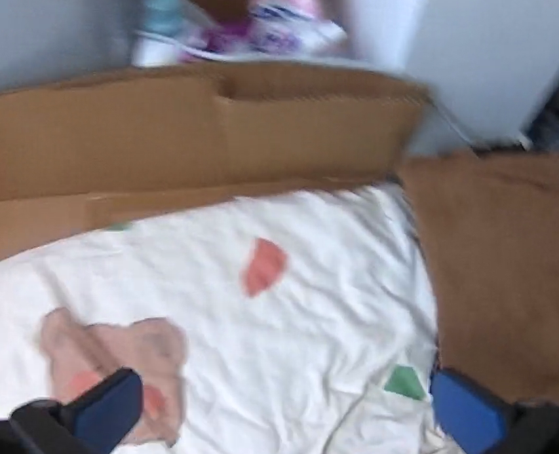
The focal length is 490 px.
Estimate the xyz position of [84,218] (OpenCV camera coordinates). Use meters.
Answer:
(-0.277, -0.014, 0.659)

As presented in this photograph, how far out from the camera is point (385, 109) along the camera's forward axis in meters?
0.569

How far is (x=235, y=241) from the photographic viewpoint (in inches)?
24.92

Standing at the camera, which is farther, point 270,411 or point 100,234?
point 100,234

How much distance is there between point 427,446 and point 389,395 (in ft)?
0.261

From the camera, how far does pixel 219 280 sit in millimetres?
609

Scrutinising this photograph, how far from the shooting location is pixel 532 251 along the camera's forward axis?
0.582 m

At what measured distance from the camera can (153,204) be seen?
665mm

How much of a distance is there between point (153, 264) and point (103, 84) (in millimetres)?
244

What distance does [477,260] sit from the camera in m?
0.580

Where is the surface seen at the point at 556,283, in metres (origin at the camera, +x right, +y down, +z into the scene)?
(0.364, 0.071, 0.567)

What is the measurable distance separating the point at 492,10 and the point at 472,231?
0.277m

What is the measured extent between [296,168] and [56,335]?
1.276 ft

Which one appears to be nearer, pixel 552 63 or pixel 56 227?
pixel 552 63

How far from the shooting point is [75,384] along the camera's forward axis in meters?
0.550

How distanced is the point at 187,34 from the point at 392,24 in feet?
0.890

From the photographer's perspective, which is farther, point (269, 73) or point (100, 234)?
point (100, 234)

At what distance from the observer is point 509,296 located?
56.2 centimetres

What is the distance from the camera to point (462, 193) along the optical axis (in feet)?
1.997

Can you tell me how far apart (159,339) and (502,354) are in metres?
0.422

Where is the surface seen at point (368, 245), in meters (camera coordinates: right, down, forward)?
(0.116, 0.024, 0.630)
